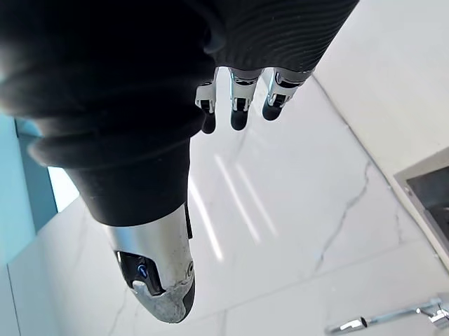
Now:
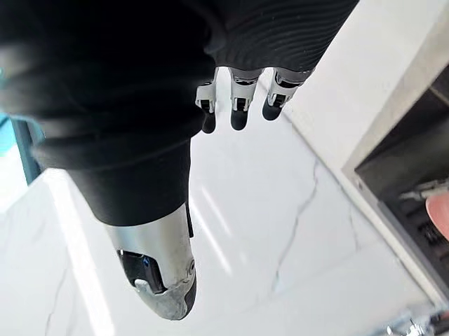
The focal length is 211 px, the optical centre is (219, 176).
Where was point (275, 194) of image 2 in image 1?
[325, 190]
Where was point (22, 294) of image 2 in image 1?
hidden
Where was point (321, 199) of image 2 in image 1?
[370, 197]
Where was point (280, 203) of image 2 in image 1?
[329, 197]
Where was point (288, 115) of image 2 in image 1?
[346, 119]
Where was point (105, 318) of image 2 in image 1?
hidden
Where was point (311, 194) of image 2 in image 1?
[361, 192]
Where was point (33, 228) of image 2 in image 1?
hidden
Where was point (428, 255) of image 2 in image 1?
out of view
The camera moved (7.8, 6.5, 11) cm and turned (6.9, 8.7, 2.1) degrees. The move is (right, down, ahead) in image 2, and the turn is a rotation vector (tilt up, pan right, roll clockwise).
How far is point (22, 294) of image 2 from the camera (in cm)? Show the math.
Match in image 1: hidden, so can't triangulate
Depth by eye ≈ 62.5 cm
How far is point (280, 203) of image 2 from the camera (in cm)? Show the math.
Match in image 1: (329, 197)
Lens distortion: small
Without the rotation = (329, 197) rotated by (-6.9, -8.7, -2.1) degrees = (294, 218)
Shift in y = 218 − 203 = 15 px
Pixels from centre = 218 − 176 = 42 px
Depth = (focal length × move down − pixels from centre × move ahead) / shift = (211 × 6.5 − 42 × 11) / 15 = (1371.5 − 462) / 15 = 909.5 / 15 = 60.6 cm
